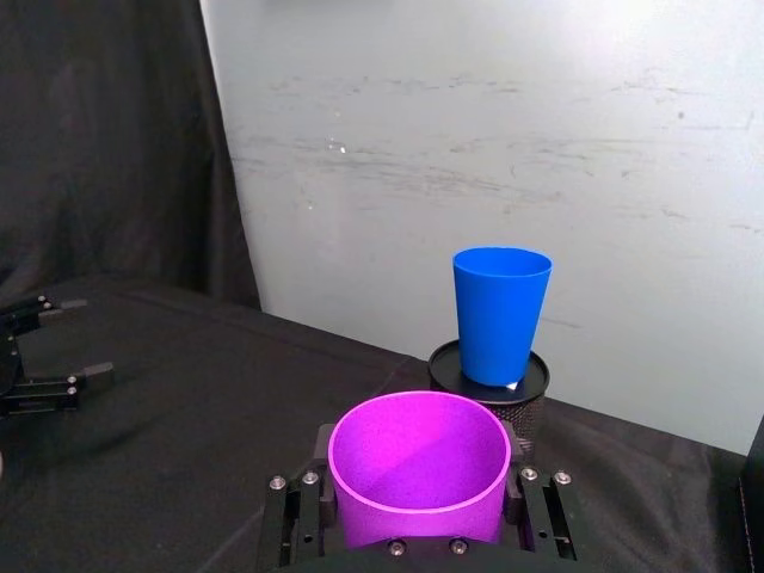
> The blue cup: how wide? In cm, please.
Approximately 5.1 centimetres.
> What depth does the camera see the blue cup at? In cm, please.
Approximately 27.9 centimetres.
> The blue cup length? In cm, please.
Approximately 9.7 centimetres.
